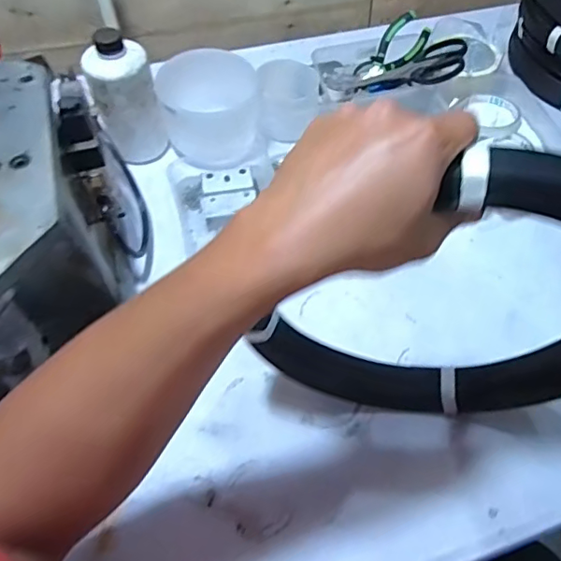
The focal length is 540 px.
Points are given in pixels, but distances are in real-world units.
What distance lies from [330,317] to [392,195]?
1.077 ft

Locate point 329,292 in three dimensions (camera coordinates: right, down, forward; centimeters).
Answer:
(5.9, 1.1, 59.5)

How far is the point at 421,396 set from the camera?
19.96 inches

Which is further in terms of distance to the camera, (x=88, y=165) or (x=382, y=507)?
(x=88, y=165)

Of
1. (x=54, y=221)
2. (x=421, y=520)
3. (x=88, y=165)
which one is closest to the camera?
(x=54, y=221)

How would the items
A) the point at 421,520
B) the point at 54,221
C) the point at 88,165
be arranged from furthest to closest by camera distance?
the point at 88,165, the point at 421,520, the point at 54,221

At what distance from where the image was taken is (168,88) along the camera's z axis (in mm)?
654

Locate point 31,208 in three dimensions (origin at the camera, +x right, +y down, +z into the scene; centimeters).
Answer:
(-16.7, -5.2, 38.5)

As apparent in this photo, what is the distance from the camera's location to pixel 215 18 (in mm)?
902

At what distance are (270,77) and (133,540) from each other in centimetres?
54.2

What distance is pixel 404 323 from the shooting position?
56.6 cm

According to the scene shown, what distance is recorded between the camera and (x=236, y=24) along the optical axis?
3.006ft

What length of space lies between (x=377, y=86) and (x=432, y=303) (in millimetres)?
328

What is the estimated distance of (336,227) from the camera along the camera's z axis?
0.847ft

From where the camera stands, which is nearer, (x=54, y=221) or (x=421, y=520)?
(x=54, y=221)

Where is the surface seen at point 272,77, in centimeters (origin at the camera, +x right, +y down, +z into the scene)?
(-0.6, -27.1, 69.6)

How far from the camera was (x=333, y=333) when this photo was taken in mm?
560

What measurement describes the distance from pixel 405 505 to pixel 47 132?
423 mm

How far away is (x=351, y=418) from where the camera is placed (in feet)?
1.686

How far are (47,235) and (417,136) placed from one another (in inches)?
9.98

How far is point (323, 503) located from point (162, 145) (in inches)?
18.92

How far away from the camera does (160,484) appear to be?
19.09 inches
